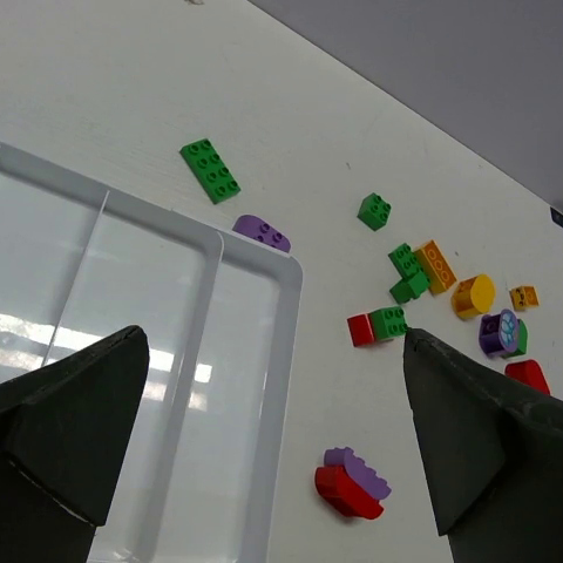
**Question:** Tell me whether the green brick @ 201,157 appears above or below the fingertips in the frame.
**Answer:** Above.

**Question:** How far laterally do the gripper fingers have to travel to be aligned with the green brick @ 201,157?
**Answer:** 85 millimeters to the left.

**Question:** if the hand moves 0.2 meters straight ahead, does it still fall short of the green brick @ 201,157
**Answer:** Yep.

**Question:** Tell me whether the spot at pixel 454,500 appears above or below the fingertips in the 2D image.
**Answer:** Below.

